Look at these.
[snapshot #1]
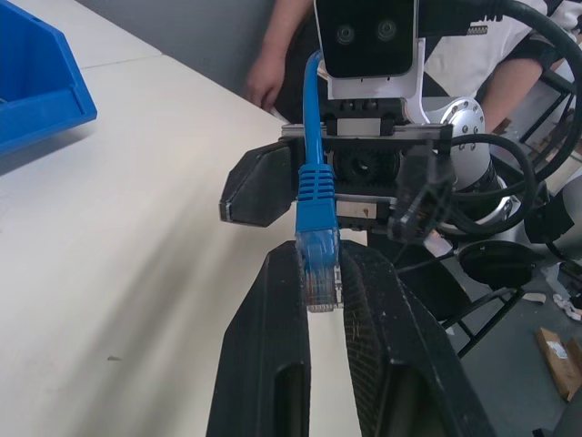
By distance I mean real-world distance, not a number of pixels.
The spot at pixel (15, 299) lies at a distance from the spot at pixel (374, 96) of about 20.6cm.
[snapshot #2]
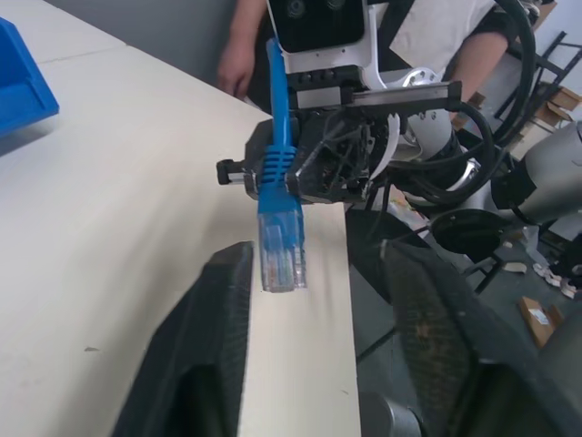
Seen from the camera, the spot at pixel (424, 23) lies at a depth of 78.2cm.
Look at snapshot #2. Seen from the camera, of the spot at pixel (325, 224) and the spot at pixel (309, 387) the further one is the spot at pixel (325, 224).
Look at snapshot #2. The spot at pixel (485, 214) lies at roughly 33.4cm from the camera.
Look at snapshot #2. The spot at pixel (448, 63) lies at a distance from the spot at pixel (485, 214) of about 65.1cm.
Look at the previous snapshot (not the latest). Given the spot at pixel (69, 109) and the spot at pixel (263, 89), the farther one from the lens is the spot at pixel (263, 89).
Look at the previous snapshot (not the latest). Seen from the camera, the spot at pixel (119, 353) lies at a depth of 19.0cm.
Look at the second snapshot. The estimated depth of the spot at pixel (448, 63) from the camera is 83.9cm.
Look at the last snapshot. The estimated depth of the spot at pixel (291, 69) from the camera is 18.3cm.
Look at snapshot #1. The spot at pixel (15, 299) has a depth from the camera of 18.2cm.
